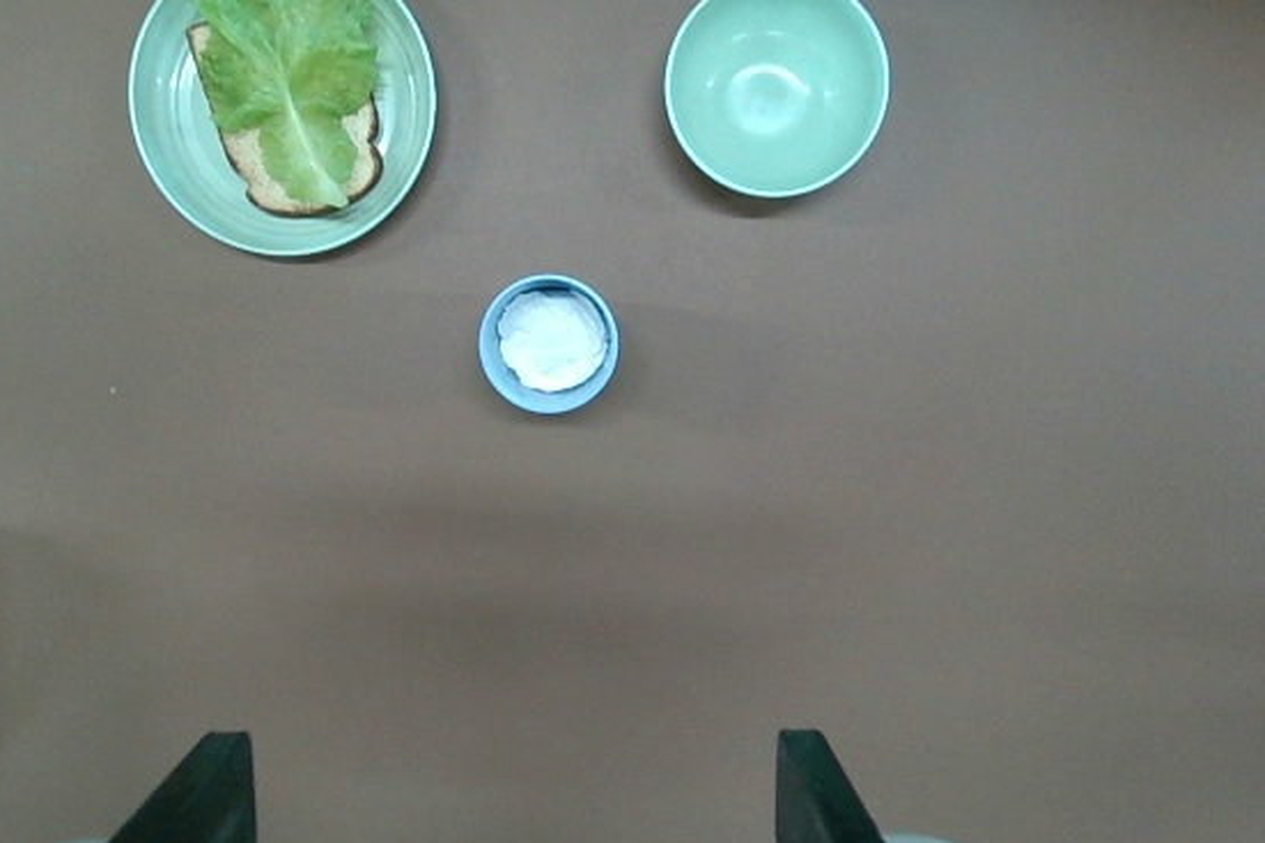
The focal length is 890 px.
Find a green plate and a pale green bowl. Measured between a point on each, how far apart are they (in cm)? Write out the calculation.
Green plate: pixel (191, 173), depth: about 58.6 cm
Pale green bowl: pixel (779, 58), depth: about 57.0 cm
Difference across the image: about 39.1 cm
Depth difference = 58.6 - 57.0 = 1.6 cm
Straight-line distance = sqrt(difference across the image^2 + depth difference^2) = sqrt(39.1^2 + 1.6^2) = 39.1 cm
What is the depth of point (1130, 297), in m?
0.598
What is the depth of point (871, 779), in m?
0.639
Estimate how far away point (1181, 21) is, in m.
0.578
